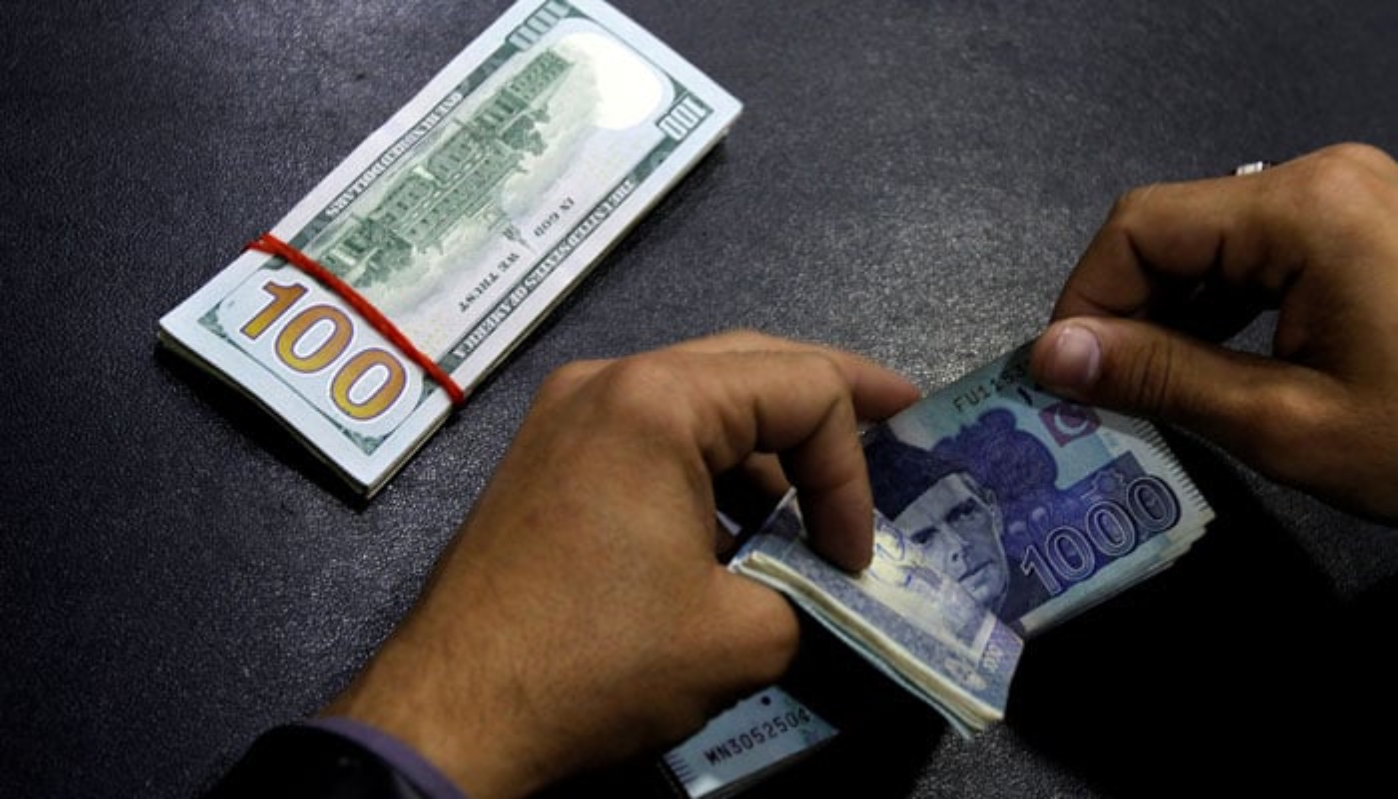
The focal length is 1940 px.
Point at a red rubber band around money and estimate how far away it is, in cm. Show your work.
Position in the image: (362, 308)
Endpoints: (262, 234), (464, 394)
Span in the image = √((464 - 262)² + (394 - 234)²) = 258 px
True span ≈ 6.6 cm
Distance from the camera = focal length · true span / span in the image = 1940 · 6.6 / 258 = 49.6 cm
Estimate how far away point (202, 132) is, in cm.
51.4
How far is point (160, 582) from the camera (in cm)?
46.7
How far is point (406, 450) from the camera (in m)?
0.482
